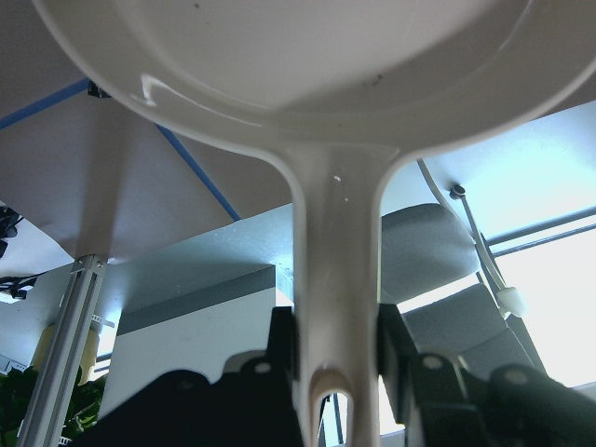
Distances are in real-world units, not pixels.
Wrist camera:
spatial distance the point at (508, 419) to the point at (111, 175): 50.3 centimetres
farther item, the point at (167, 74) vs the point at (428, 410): the point at (167, 74)
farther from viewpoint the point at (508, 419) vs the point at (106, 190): the point at (106, 190)
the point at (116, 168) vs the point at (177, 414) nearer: the point at (177, 414)
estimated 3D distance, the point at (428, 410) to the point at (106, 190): 52.0 centimetres
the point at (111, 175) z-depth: 51.0 centimetres
